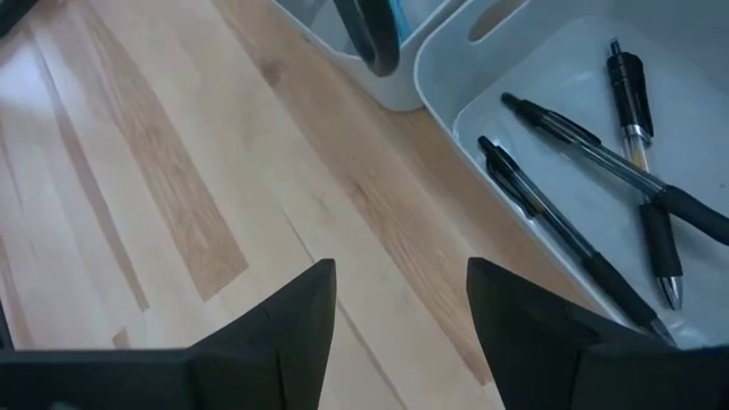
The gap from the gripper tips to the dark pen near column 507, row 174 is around 13.1cm.
